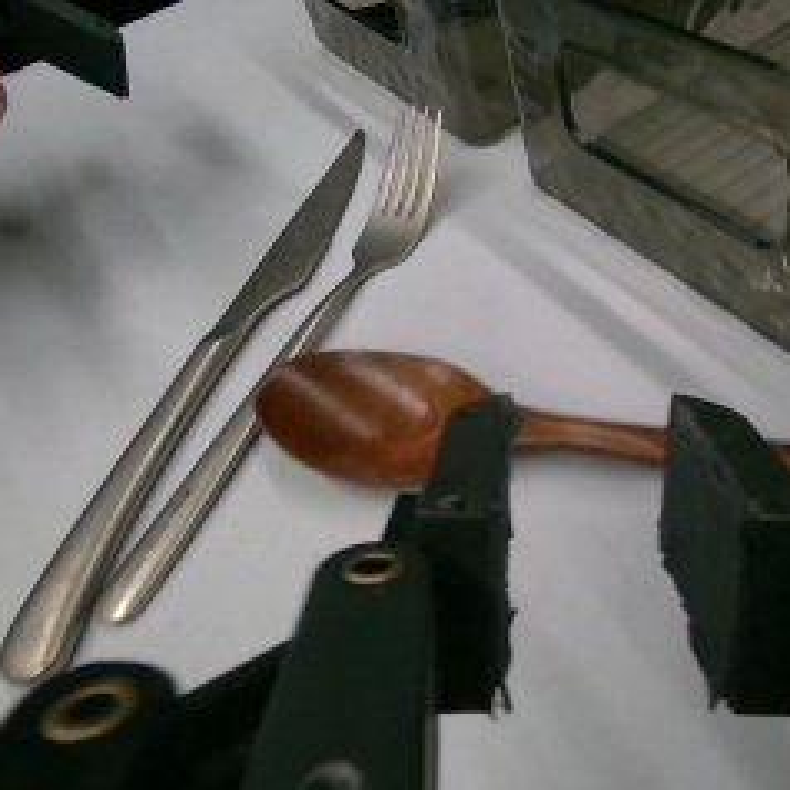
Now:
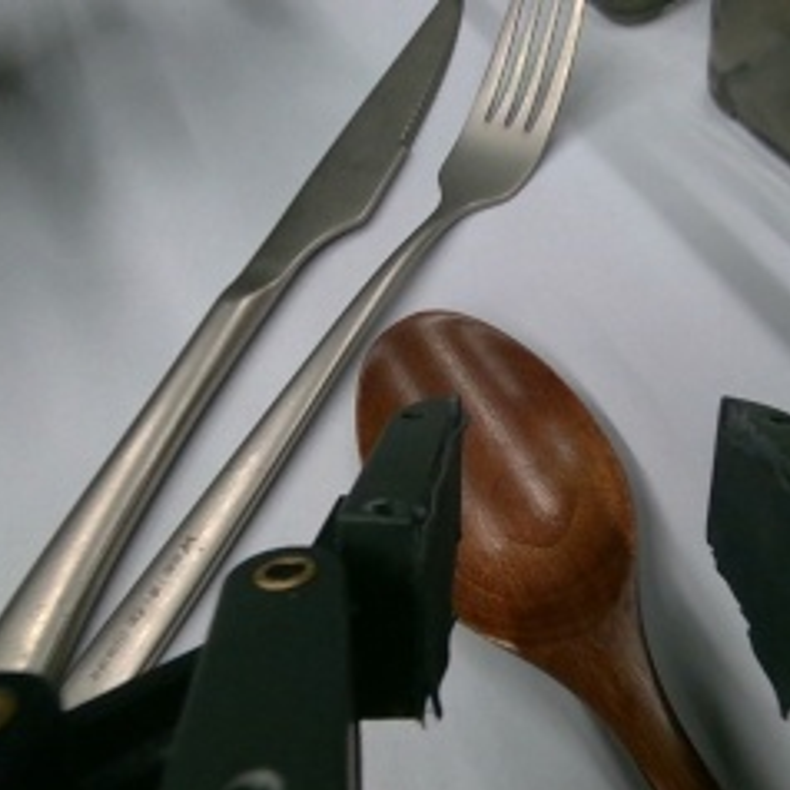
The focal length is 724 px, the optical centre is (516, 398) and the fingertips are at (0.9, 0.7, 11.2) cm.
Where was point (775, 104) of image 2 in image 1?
[569, 181]
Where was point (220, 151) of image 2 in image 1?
[192, 255]
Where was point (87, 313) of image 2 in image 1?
[99, 369]
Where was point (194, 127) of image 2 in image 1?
[171, 241]
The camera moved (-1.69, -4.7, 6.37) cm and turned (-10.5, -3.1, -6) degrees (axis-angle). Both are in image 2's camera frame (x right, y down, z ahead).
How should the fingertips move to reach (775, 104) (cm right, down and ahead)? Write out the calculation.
Same point in image 1: (569, 181)
Lens distortion: small
Without the rotation = (569, 181) rotated by (10.5, 3.1, 6) degrees = (646, 34)
Shift in x = 646 - 775 = -129 px
Pixels from centre = 646 - 516 = 130 px
Depth = (focal length * move right - pixels from centre * move ahead) / shift = (724 * (-1.69) - 130 * 6.37) / (-129) = (-1223.56 - 828.1) / (-129) = -2051.66 / (-129) = 15.9 cm
Right of the camera = (x - centre x) * depth / focal length = (775 - 516) * 15.9 / 724 = 5.7 cm
Down from the camera = (y - centre y) * depth / focal length = (104 - 398) * 15.9 / 724 = -6.5 cm
From the fingertips = (right, down, depth) - fingertips = (5.7, -6.5, 15.9) - (0.9, 0.7, 11.2) = (4.8, -7.2, 4.7) cm
Between the fingers? no
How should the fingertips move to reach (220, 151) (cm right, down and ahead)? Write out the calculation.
Same point in image 1: (192, 255)
Lens distortion: small
Without the rotation = (192, 255) rotated by (10.5, 3.1, 6) degrees = (245, 82)
Shift in y = 82 - 151 = -69 px
Pixels from centre = 82 - 398 = -316 px
Depth = (focal length * move down - pixels from centre * move ahead) / shift = (724 * (-4.7) - (-316) * 6.37) / (-69) = (-3402.8 - (-2012.92)) / (-69) = -1389.88 / (-69) = 20.1 cm
Right of the camera = (x - centre x) * depth / focal length = (220 - 516) * 20.1 / 724 = -8.2 cm
Down from the camera = (y - centre y) * depth / focal length = (151 - 398) * 20.1 / 724 = -6.9 cm
From the fingertips = (right, down, depth) - fingertips = (-8.2, -6.9, 20.1) - (0.9, 0.7, 11.2) = (-9.1, -7.6, 8.9) cm
Between the fingers? no
